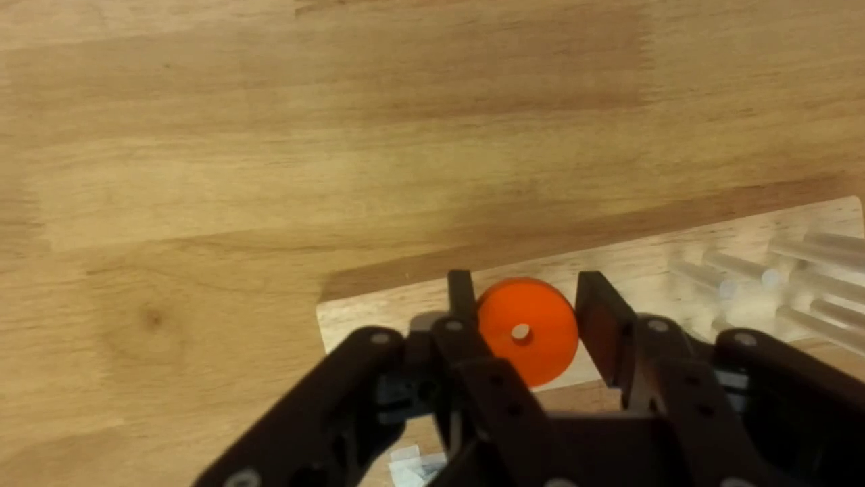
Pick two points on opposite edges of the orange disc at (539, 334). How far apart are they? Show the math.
Real size ~ 3.8 cm
Endpoints: (490, 287), (570, 364)
Size in pixels = sqrt((570 - 490)**2 + (364 - 287)**2) = 111 px
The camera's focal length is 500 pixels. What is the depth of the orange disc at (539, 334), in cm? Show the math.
Distance from the camera = focal length * real size / size in pixels = 500 * 3.8 / 111 = 17.1 cm
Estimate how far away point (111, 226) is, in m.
0.199
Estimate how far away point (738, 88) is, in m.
0.196
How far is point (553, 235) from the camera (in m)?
0.204
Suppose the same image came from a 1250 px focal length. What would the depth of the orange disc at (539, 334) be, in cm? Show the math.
Distance from the camera = focal length * real size / size in pixels = 1250 * 3.8 / 111 = 42.8 cm
